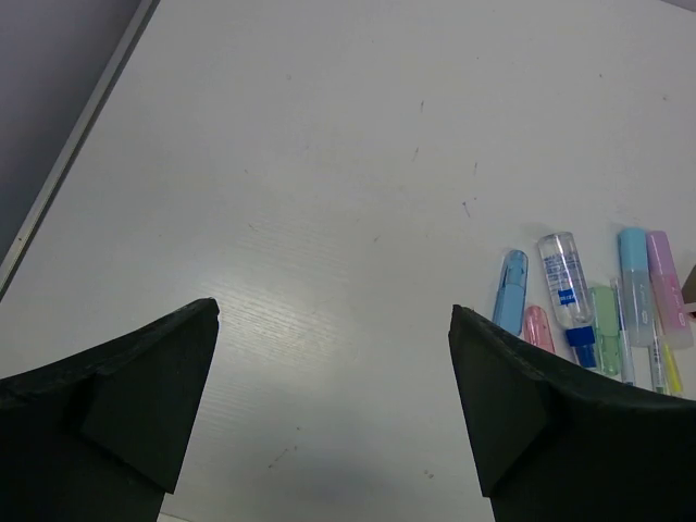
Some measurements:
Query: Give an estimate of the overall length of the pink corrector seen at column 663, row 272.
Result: 11.6 cm.
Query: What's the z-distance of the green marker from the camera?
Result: 40.0 cm.
